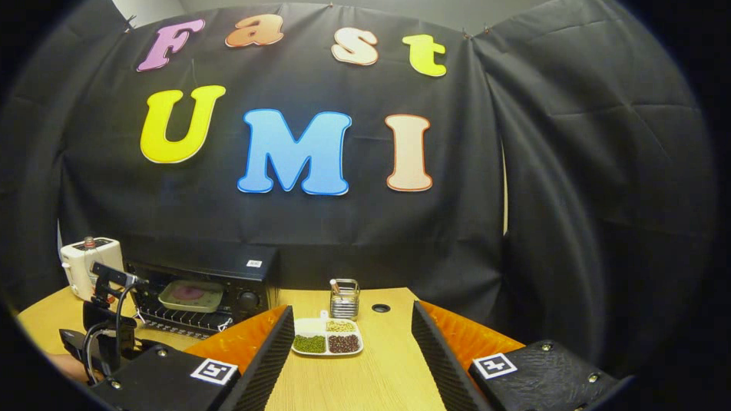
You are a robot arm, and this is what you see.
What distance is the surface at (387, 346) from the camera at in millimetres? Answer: 443
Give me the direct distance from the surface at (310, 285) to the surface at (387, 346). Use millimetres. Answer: 341
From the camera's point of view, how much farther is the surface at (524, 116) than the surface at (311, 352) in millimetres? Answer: 293
